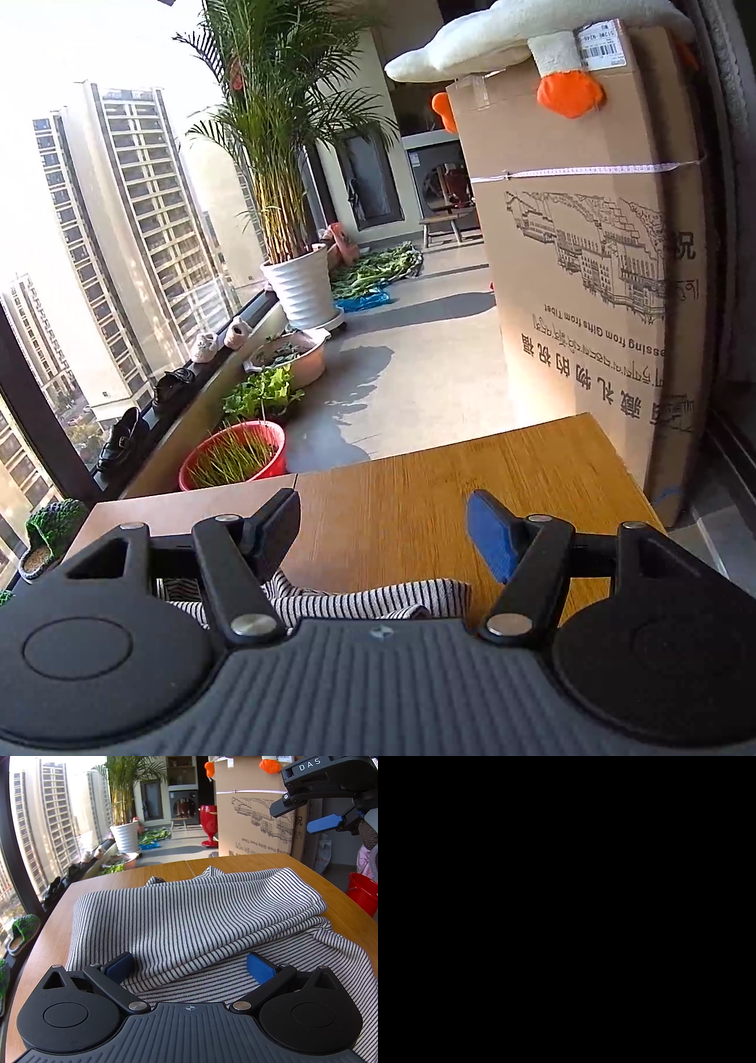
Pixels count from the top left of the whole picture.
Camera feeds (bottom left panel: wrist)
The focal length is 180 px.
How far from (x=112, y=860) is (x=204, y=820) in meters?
1.15

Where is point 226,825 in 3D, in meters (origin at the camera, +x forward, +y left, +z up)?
(0.874, -0.204, 0.477)

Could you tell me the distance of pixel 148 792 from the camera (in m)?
3.08

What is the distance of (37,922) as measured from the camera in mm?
647

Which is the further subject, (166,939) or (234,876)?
(234,876)

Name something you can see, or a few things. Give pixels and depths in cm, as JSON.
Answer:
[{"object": "striped garment", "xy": [189, 917], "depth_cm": 16.1}]

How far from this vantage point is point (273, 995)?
6.8 cm

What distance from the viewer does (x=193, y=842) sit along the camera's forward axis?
7.535ft

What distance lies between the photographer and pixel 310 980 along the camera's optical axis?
6.9cm

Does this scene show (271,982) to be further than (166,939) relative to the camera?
No

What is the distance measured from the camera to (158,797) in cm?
316.4

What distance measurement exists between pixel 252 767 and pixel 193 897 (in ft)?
2.48

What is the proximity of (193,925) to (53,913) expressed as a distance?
0.27 metres

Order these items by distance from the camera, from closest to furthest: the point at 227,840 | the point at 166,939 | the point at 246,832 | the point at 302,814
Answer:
the point at 166,939 < the point at 302,814 < the point at 246,832 < the point at 227,840

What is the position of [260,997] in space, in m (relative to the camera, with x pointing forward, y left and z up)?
(0.066, -0.030, -0.036)

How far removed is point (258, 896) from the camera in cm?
18.9

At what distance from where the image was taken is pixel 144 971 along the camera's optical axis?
0.418 feet

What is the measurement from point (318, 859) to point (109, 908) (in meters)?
1.64
